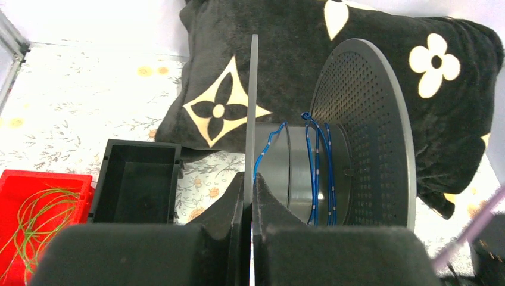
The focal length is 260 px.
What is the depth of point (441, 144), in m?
0.46
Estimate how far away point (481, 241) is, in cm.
21.8
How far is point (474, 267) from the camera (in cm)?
23.9
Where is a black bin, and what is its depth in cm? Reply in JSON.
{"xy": [140, 188], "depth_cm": 46.7}
